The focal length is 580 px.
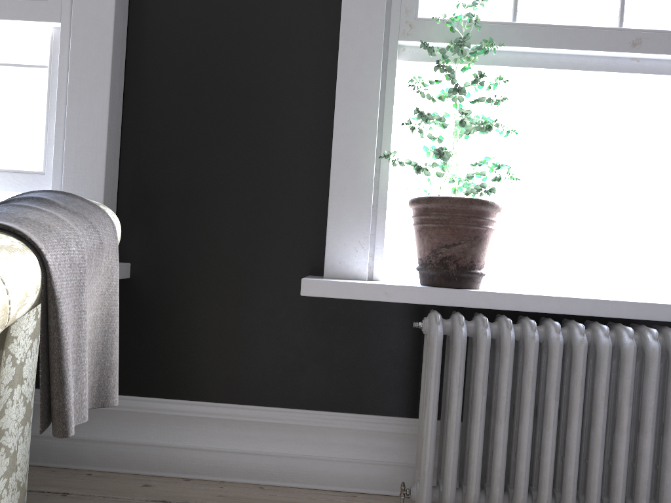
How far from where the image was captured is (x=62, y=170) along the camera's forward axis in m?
2.45

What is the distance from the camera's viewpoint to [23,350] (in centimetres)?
152

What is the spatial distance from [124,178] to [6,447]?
1.35 metres

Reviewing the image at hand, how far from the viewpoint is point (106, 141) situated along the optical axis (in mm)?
2402

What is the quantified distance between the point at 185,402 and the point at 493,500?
1327mm

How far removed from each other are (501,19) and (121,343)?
2.12 m

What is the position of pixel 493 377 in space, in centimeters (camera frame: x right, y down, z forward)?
(61, 44, 222)

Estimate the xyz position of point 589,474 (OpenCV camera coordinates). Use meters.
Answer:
(0.93, 0.77, 2.12)

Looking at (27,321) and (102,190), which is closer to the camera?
(27,321)

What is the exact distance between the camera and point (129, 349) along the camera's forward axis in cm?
255

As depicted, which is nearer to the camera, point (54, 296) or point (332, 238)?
point (54, 296)

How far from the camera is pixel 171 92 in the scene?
8.29 feet

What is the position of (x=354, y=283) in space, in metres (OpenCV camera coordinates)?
(0.07, 0.08, 2.21)

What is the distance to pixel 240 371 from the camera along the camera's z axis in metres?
2.54

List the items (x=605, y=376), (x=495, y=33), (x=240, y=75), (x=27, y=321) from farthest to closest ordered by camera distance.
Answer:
(x=240, y=75) → (x=495, y=33) → (x=605, y=376) → (x=27, y=321)

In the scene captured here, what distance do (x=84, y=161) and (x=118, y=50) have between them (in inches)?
19.6

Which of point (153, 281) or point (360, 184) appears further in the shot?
point (153, 281)

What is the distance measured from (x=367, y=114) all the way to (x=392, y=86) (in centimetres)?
16

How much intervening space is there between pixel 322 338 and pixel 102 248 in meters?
1.23

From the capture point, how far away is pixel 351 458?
250 cm

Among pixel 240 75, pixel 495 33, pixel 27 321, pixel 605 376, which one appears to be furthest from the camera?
pixel 240 75

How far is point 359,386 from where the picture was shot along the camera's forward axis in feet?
8.25

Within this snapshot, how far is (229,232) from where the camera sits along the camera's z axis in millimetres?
2526
